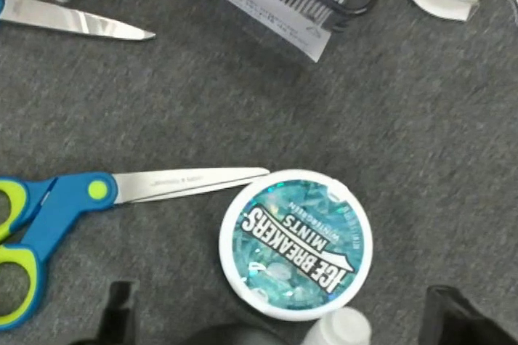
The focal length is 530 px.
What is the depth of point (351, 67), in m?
0.29
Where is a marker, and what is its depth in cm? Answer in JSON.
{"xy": [336, 341], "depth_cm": 14.8}
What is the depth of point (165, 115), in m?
0.29
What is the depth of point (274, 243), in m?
0.27
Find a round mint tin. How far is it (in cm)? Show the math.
Location: (294, 234)
Edge pixels: (219, 245), (372, 245)
Size in the image = 372 - 219 = 153 px
Real size ≈ 7.7 cm
Depth = focal length · real size / size in the image = 530 · 7.7 / 153 = 26.7 cm
